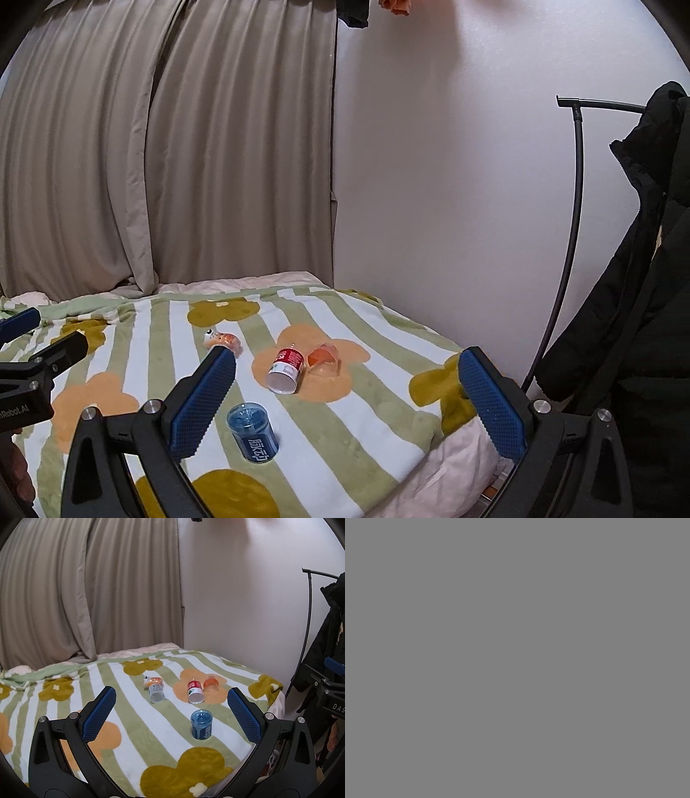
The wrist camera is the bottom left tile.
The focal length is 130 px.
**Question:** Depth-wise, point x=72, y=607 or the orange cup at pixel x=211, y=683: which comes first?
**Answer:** orange cup at pixel x=211, y=683

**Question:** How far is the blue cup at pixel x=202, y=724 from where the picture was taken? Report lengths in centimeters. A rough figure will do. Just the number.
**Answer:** 32

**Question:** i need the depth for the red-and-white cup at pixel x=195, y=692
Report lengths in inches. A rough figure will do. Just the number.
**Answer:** 20

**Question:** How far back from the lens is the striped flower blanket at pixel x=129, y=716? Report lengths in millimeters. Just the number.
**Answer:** 433

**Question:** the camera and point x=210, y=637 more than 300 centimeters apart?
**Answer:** no

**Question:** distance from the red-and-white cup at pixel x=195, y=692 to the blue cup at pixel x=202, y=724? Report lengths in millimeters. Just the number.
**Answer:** 183

